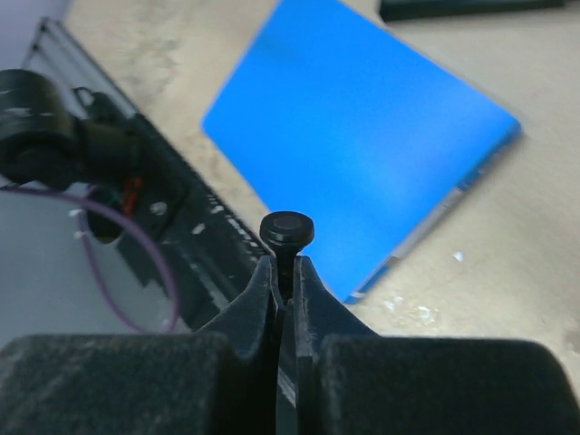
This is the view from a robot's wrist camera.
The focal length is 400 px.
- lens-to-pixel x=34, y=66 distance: 22.3 inches
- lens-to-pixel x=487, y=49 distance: 10.0 inches
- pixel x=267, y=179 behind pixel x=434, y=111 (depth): 3.0 inches
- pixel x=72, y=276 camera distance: 18.9 inches
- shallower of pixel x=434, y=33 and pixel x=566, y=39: Pixel x=566, y=39
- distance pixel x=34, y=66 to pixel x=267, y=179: 18.2 inches
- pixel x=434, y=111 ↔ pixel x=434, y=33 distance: 2.4 inches
